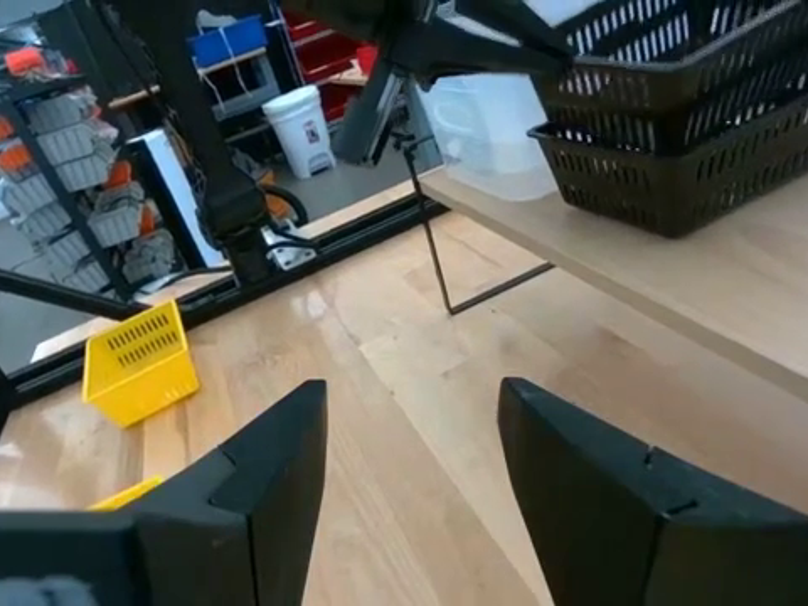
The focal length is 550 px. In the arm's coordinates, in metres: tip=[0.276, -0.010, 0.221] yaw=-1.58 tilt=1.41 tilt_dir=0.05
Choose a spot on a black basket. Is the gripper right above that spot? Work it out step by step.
Black basket: at (665, 194)
Where the gripper would land: below the picture
Offset right in the picture ≈ 0.126 m
Offset up in the picture ≈ 0.171 m
Picture right, in the arm's axes = (cos(yaw), sin(yaw)) = (cos(-1.58), sin(-1.58)) = (-0.009, -1.000)
Picture up, in the arm's axes = (-sin(yaw), cos(yaw)) = (1.000, -0.009)
Move = offset right × picture right + offset up × picture up = 0.126 × (-0.009, -1.000) + 0.171 × (1.000, -0.009) = (0.170, -0.128) m
New position = tip + move = (0.276, -0.010) + (0.170, -0.128) = (0.446, -0.138) m
Distance to move = √(0.170² + (-0.128)²) = 0.213 m
Lined up (within 0.02 m)? 0.213 ≥ 0.02, so no
